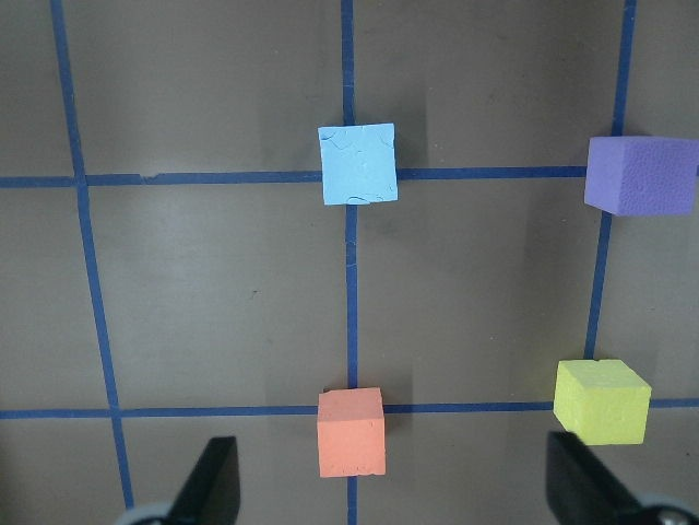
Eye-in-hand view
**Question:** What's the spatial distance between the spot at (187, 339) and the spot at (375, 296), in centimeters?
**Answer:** It comes to 19.0 cm.

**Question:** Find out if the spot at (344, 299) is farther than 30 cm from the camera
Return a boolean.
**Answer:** true

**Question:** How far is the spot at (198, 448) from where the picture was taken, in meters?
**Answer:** Somewhere near 0.534 m.

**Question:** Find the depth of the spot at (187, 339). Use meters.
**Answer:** Approximately 0.501 m.

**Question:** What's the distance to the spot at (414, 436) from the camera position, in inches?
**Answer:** Depth: 20.9 in.

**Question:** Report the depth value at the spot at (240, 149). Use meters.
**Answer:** 0.452 m.

